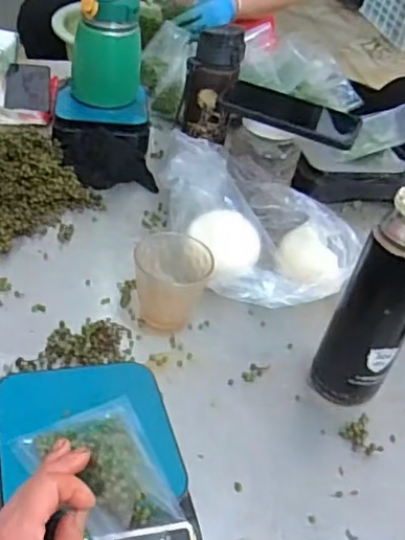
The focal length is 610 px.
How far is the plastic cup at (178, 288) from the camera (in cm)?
68.5
